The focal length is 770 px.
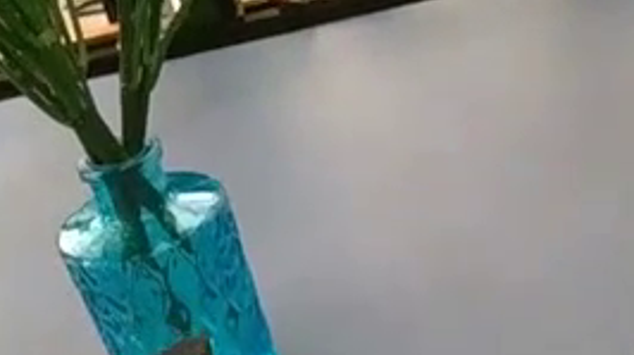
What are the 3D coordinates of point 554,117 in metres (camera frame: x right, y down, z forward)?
(0.144, -0.036, 0.464)

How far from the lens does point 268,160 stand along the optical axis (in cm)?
49.3

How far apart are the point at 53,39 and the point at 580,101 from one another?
1.106 feet

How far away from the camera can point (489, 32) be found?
2.001 ft

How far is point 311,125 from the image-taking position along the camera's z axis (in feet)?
1.73

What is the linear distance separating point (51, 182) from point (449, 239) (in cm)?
28.8

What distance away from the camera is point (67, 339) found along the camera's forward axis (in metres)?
0.37

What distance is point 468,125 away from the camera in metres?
0.48

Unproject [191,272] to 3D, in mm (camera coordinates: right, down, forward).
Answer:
(-44, 34, 277)

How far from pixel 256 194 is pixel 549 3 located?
1.089 feet

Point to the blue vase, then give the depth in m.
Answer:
[168, 284], 0.275 m

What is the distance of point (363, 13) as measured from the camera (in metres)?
0.72

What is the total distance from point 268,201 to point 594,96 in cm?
21.4

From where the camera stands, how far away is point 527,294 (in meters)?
0.33

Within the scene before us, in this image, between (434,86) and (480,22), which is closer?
(434,86)

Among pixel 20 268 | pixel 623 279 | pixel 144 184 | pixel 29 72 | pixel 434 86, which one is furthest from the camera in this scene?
pixel 434 86

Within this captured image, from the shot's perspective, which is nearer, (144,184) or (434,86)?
(144,184)

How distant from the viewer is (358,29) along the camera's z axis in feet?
2.22
